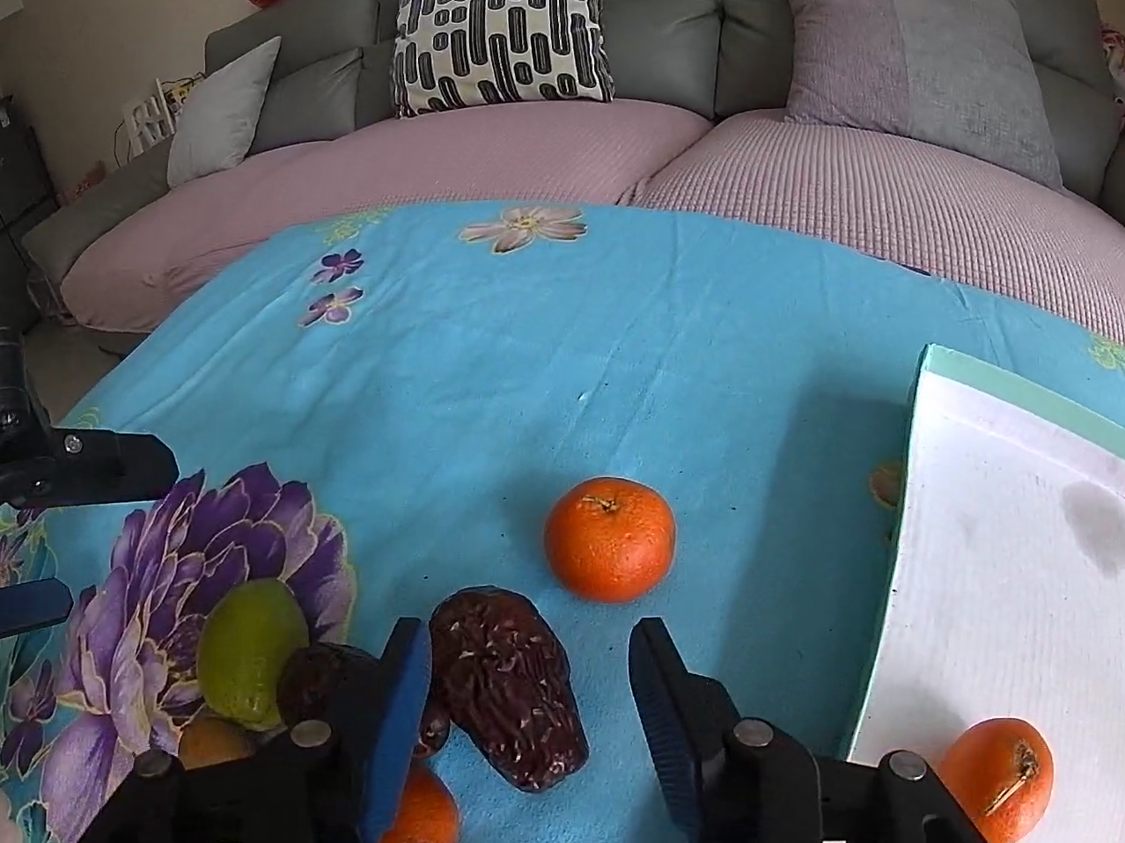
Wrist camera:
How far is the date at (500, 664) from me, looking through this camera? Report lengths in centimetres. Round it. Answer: About 13 centimetres
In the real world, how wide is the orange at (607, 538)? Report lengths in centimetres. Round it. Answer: About 4 centimetres
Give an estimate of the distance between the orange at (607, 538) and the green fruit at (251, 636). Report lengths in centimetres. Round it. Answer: About 11 centimetres
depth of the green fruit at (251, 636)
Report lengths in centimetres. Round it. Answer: About 14 centimetres
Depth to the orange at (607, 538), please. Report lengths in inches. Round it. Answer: About 6 inches
